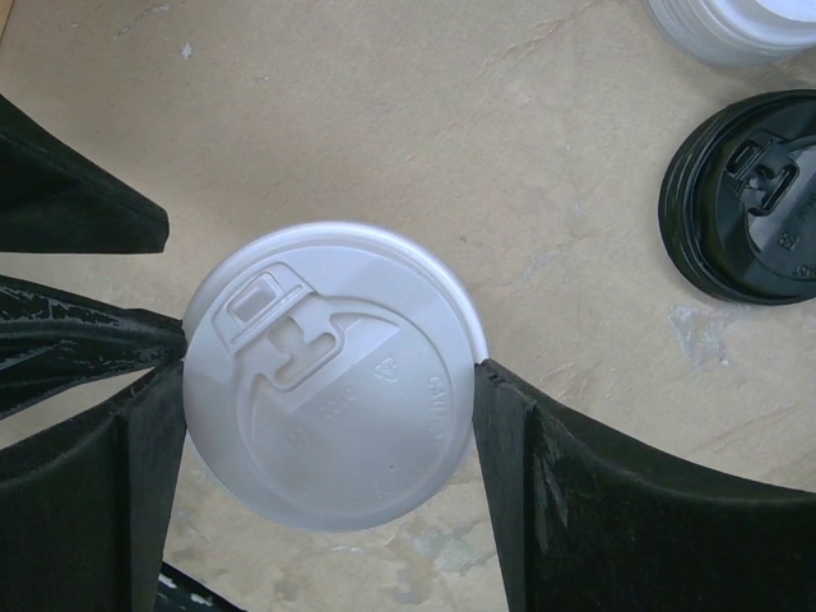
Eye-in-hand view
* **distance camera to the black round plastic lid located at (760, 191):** 22.2 centimetres
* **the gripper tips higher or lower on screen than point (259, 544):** higher
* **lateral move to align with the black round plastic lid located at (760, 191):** 17.4 centimetres right
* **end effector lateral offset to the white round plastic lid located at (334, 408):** 0.1 centimetres right
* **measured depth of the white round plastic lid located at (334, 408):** 14.7 centimetres
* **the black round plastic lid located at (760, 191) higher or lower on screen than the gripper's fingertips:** higher
